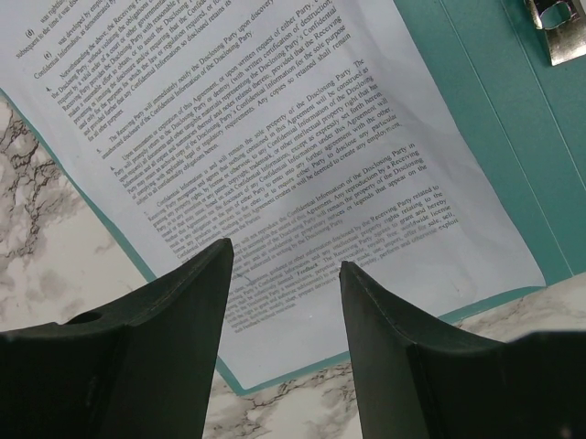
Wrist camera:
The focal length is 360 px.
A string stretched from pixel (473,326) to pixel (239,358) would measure 157 mm.
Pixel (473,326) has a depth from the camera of 211 mm.
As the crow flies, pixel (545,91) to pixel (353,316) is 139 mm.
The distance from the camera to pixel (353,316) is 115 mm.
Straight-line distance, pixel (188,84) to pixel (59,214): 136 mm.
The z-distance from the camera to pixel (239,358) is 257 mm.
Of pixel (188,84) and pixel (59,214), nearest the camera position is pixel (188,84).
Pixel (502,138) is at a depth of 172 mm.
